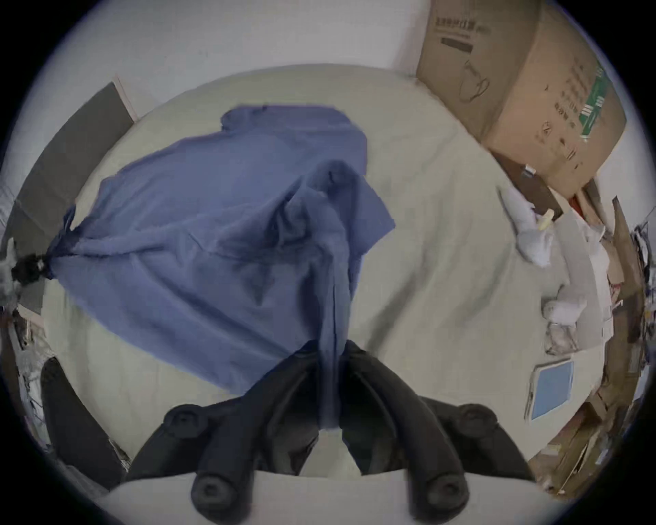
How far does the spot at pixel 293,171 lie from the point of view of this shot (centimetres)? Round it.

Roughly 21cm from the viewpoint.

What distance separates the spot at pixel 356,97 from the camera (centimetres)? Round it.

Depth: 32cm.

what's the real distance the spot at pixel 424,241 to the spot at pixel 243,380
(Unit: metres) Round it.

Just about 0.21m.

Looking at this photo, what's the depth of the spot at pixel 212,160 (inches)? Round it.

The camera is 9in from the spot at pixel 212,160.

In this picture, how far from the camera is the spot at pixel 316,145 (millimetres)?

231mm, roughly.

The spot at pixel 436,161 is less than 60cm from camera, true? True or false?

True

